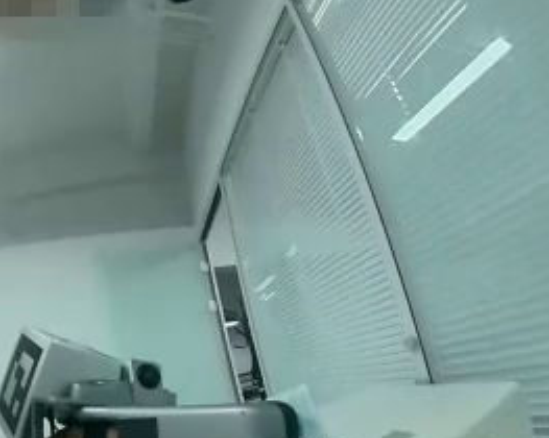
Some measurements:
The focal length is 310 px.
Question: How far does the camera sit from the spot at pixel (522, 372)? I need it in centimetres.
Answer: approximately 39.8 centimetres

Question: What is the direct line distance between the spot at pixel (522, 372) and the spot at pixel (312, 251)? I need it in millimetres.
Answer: approximately 747 millimetres

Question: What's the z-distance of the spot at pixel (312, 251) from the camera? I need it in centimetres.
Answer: approximately 107.1 centimetres

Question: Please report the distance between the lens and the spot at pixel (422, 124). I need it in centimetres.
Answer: approximately 61.8 centimetres

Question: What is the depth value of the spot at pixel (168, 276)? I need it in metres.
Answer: approximately 2.472 metres

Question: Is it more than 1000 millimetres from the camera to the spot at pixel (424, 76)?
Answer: nope

